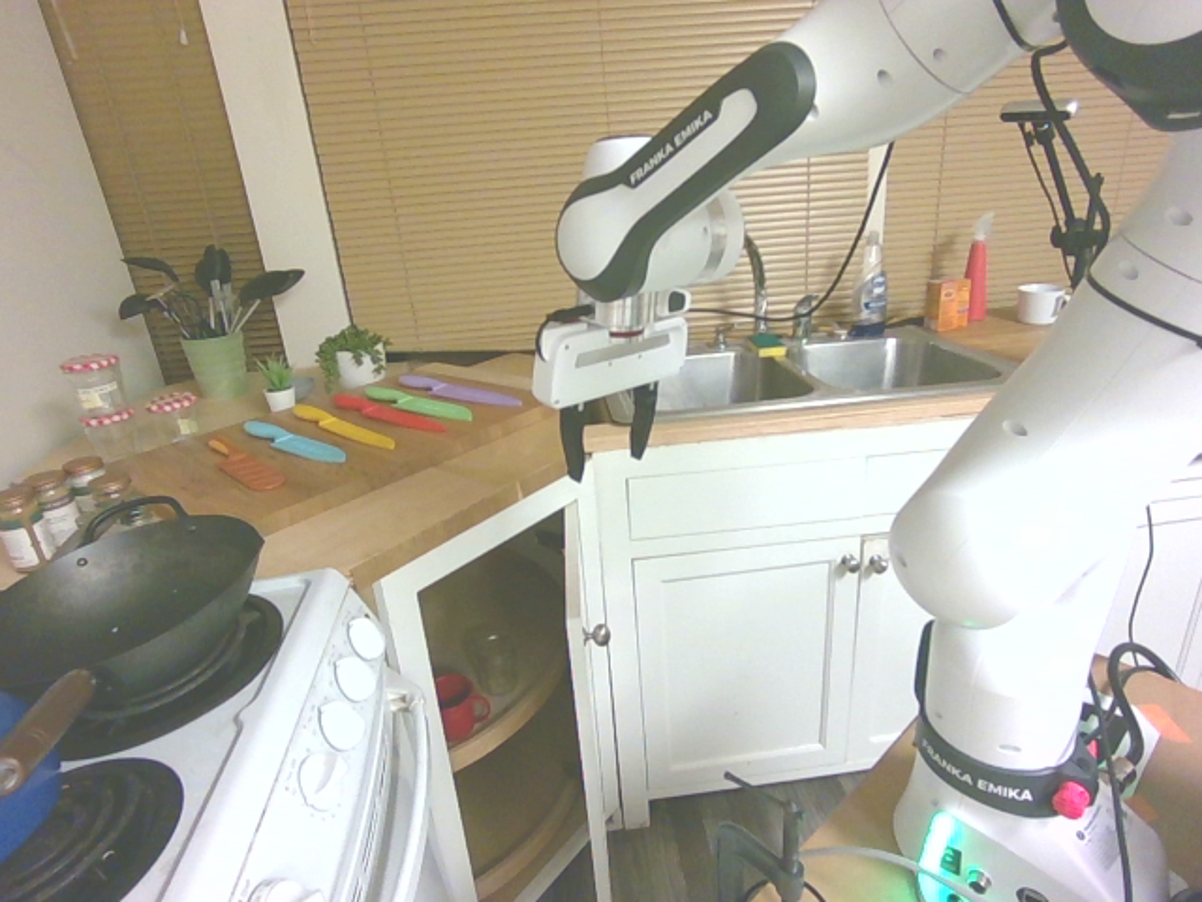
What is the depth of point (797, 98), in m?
0.486
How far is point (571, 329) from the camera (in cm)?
74.8
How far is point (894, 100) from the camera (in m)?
0.482
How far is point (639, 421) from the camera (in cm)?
86.7
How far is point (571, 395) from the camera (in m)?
0.768
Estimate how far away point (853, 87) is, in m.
0.480
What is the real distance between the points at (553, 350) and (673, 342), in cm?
17.0
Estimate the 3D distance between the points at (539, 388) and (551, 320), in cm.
7.0
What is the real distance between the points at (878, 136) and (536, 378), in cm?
38.4
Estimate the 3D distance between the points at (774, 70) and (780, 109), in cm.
2.5
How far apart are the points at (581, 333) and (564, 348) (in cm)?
2.5
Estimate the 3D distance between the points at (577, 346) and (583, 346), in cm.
0.8
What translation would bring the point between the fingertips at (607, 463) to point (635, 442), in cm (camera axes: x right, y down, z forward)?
3.4, -2.4, 1.5
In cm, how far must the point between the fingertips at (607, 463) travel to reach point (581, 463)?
5.4
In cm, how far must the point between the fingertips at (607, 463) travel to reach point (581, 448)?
6.3
